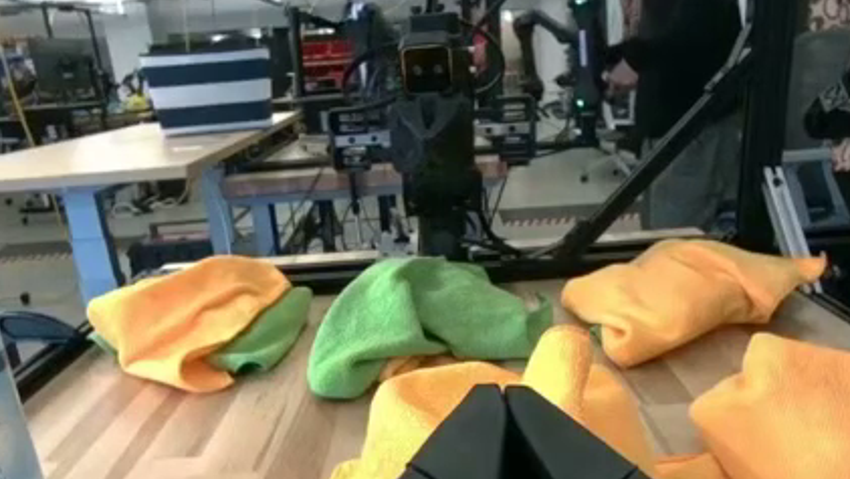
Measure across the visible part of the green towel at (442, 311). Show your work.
True span: about 18.3 cm
Opposite edges: (315, 341), (512, 295)
Span in pixels = sqrt((512 - 315)^2 + (341 - 295)^2) = 202 px
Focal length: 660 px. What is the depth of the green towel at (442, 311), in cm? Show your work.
Distance from the camera = focal length * true span / span in pixels = 660 * 18.3 / 202 = 59.8 cm
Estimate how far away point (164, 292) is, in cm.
60.3
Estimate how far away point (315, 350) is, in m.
0.543
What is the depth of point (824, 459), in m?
0.341
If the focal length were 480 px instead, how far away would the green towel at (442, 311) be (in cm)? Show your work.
Distance from the camera = focal length * true span / span in pixels = 480 * 18.3 / 202 = 43.5 cm
